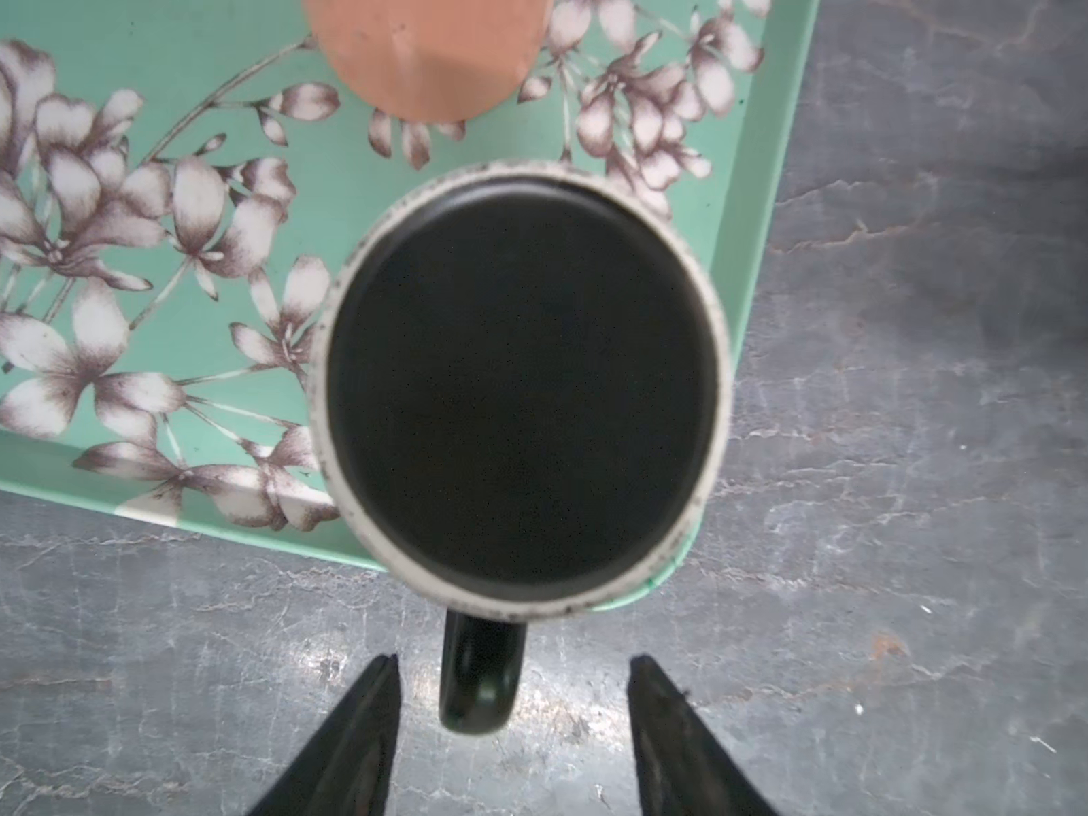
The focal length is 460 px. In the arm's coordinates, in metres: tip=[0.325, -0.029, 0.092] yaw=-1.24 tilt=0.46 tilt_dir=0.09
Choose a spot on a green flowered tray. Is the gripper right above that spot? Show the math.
Green flowered tray: at (164, 42)
Going straight down, the gripper lands at: (508, 669)
Gap right in the image: about -0.112 m
Gap up in the image: about 0.174 m
Image right, in the arm's axes = (cos(yaw), sin(yaw)) = (cos(-1.24), sin(-1.24)) = (0.325, -0.946)
Image up, in the arm's axes = (-sin(yaw), cos(yaw)) = (0.946, 0.325)
Move = gap right * image right + gap up * image up = -0.112 * (0.325, -0.946) + 0.174 * (0.946, 0.325) = (0.128, 0.163) m
New position = tip + move = (0.325, -0.029) + (0.128, 0.163) = (0.453, 0.134) m
Length of the move = sqrt(0.128^2 + 0.163^2) = 0.207 m
Lined up (within 0.02 m)? 0.207 >= 0.02, so no
